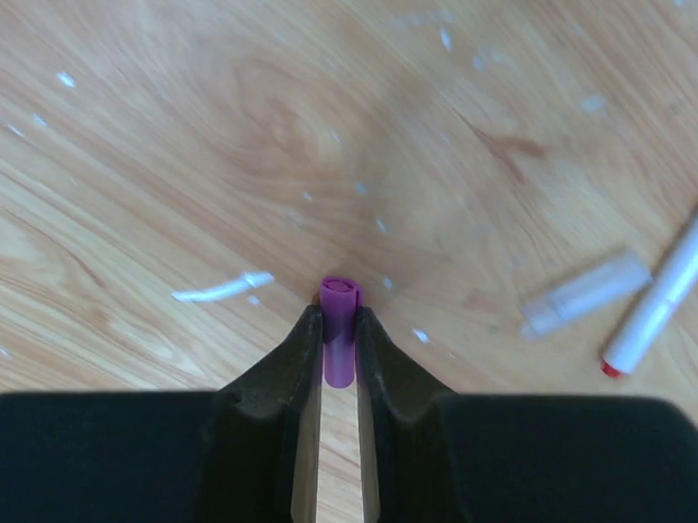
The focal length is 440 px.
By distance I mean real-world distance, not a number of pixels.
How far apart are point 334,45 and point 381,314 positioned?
86mm

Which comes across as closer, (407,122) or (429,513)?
(429,513)

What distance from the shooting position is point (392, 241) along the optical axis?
140mm

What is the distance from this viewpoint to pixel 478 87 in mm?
118

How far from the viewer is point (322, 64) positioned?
0.113m

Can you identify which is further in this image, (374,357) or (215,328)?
(215,328)

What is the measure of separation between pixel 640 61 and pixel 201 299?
148 mm

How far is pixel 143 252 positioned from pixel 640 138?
15.4 centimetres

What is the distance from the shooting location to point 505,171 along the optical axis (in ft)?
0.428

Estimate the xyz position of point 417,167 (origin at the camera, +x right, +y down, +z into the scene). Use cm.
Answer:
(2.0, -2.8, 12.8)

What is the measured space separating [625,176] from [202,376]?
0.159m

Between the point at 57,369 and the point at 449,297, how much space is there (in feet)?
0.475

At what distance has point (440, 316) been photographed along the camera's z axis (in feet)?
0.510

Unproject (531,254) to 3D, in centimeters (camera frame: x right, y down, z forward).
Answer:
(6.0, -0.2, 14.5)

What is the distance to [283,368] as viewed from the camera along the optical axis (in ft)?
0.301

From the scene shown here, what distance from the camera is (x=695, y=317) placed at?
16.2 cm

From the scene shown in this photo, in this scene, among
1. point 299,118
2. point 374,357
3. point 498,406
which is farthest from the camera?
point 299,118

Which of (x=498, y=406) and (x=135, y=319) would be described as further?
(x=135, y=319)

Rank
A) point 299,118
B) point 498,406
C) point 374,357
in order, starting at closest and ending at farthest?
1. point 498,406
2. point 374,357
3. point 299,118

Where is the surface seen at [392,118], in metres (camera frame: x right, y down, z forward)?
(0.012, -0.040, 0.121)

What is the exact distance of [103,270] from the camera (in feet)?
0.459

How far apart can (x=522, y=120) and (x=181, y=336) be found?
13.1 centimetres

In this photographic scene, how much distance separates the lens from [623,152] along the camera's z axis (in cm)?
12.9
